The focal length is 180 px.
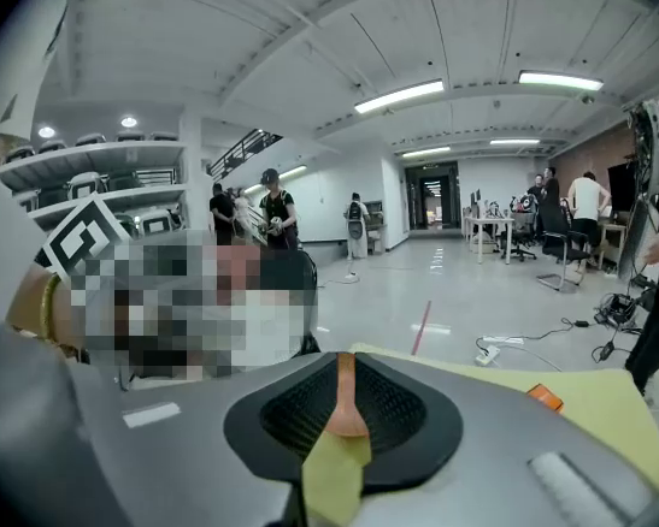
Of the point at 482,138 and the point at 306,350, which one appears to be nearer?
the point at 306,350

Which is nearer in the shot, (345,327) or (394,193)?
(345,327)

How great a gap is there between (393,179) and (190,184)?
4527mm

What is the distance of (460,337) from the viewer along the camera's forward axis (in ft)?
3.488

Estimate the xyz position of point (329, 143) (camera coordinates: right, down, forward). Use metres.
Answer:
(-0.042, -2.772, 3.776)

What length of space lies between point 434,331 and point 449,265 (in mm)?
1889

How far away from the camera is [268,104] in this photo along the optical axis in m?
2.229

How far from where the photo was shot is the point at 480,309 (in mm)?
1300

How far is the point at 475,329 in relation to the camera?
3.583 feet

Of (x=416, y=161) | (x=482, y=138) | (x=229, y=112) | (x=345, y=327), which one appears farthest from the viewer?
(x=416, y=161)

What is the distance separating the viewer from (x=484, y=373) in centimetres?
36.4

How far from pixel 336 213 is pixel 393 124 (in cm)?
255.8

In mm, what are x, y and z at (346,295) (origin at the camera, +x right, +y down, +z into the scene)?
(202, 389, 2182)

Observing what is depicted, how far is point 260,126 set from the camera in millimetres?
2456

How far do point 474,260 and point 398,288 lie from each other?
5.838ft

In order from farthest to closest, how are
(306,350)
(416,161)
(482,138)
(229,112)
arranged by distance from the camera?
(416,161), (482,138), (229,112), (306,350)

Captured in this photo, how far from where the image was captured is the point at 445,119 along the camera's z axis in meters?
2.699

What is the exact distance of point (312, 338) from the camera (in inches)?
26.33

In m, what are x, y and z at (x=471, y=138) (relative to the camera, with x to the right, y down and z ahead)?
(3.271, -2.969, 3.033)

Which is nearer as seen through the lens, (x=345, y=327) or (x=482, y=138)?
(x=345, y=327)

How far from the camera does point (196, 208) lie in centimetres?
173.1

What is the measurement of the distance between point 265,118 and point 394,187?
349.6 cm

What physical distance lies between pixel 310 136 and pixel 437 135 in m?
3.083
